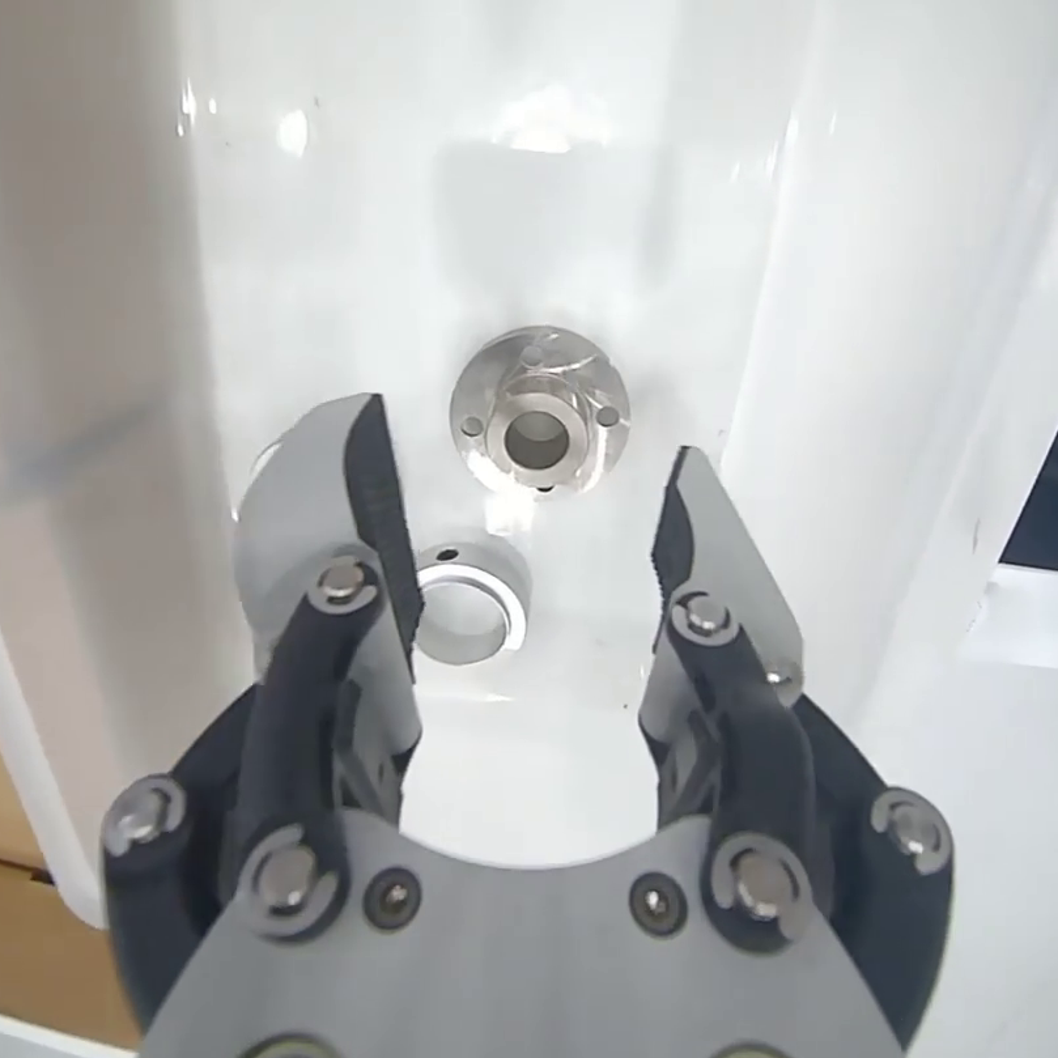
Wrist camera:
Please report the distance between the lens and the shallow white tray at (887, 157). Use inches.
~6.6 inches.
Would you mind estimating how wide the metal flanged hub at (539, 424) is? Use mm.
~55 millimetres.
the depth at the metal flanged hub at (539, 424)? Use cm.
~18.7 centimetres.
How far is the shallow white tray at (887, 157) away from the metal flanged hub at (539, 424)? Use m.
~0.120 metres.
